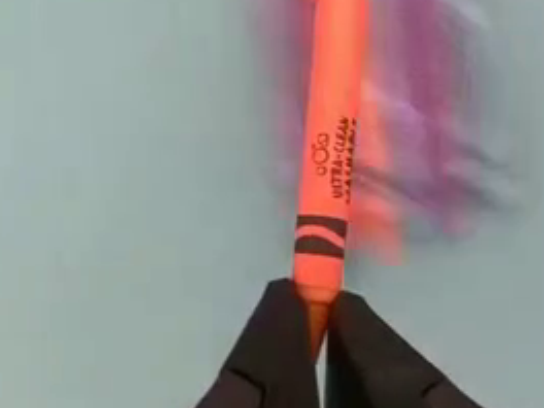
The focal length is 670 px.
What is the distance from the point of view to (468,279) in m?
0.171

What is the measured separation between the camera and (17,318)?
0.184 m

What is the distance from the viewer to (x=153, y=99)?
0.575ft

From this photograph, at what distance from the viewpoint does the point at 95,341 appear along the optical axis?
18.2cm

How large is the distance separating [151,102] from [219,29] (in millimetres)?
26

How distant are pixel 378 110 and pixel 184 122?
0.050 m

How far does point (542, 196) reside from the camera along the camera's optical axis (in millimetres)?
168

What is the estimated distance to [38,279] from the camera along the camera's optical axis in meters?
0.182

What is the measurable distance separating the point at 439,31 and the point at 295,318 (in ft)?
0.332

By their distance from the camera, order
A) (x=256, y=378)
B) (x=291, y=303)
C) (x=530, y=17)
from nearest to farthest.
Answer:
(x=256, y=378)
(x=291, y=303)
(x=530, y=17)

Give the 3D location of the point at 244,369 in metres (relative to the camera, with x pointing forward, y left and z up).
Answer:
(0.076, 0.003, -0.019)

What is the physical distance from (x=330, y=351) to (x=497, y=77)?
4.22 inches

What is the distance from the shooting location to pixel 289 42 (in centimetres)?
17.1

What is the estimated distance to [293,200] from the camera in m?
0.174

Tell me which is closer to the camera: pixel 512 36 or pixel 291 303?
pixel 291 303

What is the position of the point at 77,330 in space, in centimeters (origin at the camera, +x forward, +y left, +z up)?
(18.2, 5.4, -3.5)

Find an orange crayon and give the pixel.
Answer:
[332, 66]

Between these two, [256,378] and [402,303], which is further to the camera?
[402,303]
